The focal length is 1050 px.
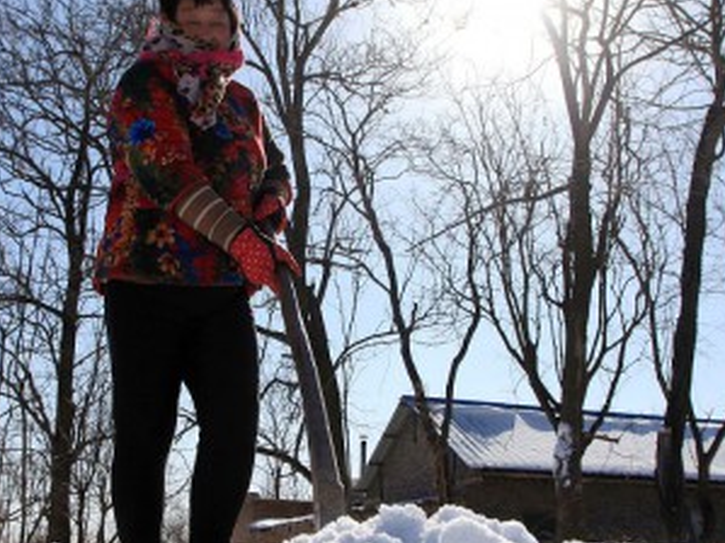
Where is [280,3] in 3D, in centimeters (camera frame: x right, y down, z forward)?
(-115, -369, 1451)

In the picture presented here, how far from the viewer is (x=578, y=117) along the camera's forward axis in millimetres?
9309

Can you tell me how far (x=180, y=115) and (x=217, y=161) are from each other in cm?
21

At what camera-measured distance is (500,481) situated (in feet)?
88.5

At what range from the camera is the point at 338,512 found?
369 cm

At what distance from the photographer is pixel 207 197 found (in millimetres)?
3232

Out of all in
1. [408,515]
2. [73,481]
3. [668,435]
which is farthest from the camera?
[73,481]

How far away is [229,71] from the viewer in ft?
11.7

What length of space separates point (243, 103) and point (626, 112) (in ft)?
27.2

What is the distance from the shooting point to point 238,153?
141 inches

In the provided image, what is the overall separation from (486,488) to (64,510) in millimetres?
14348

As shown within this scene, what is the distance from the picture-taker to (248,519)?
2119 centimetres

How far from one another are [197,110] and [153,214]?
384 millimetres

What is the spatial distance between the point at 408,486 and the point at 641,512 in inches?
294

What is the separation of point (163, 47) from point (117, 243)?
673 millimetres

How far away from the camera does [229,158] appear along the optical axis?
356 cm

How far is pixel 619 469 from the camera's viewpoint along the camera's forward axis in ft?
87.3

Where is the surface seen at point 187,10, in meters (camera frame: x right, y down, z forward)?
(-0.59, -0.87, 3.50)

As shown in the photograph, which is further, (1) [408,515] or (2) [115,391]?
(2) [115,391]

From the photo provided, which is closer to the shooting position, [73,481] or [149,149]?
[149,149]

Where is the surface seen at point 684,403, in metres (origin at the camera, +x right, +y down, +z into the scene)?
(2.67, 1.10, 8.82)

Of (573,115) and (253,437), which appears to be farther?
(573,115)

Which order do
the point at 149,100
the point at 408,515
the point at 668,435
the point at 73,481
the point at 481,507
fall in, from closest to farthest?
1. the point at 408,515
2. the point at 149,100
3. the point at 668,435
4. the point at 73,481
5. the point at 481,507
